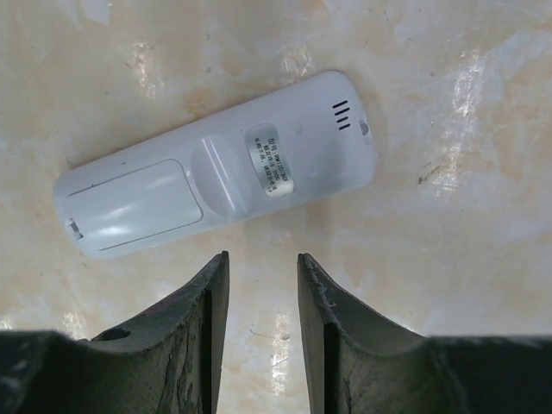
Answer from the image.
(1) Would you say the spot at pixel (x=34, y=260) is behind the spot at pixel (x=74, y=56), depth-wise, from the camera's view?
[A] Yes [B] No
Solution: A
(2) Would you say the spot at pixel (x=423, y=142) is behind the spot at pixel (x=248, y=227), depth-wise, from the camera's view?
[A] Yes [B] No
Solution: B
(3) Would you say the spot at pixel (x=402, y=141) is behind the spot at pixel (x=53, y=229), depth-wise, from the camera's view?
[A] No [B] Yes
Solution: A
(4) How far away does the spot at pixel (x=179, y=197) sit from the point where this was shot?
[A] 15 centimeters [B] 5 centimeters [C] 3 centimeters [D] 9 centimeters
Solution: A
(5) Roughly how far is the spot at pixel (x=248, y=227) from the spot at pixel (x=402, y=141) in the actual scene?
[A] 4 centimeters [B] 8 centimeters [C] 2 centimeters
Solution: B
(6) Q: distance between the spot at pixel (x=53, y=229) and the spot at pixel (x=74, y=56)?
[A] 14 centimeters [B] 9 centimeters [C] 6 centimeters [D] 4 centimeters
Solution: B
